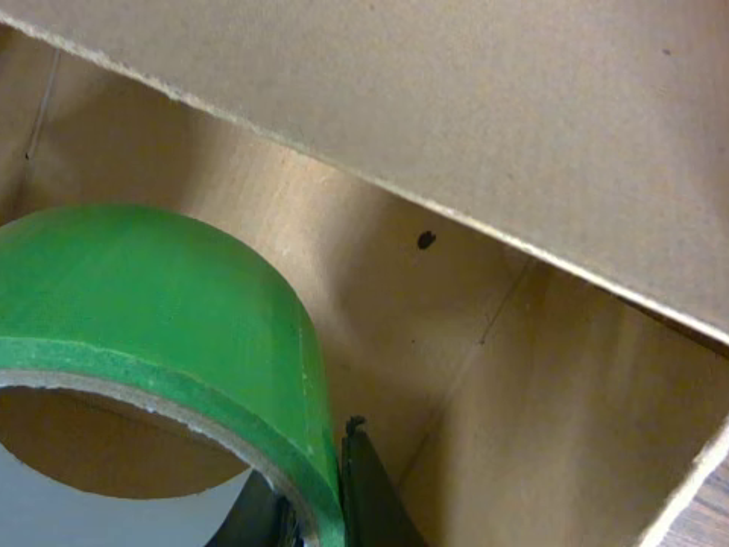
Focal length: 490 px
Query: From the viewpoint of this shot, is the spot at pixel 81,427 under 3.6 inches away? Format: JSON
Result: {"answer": false}
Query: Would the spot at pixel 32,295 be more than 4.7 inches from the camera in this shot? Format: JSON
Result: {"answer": false}
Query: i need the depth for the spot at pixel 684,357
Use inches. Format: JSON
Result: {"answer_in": 4.5}
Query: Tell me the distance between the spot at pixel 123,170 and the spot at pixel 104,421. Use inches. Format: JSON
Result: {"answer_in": 4.0}
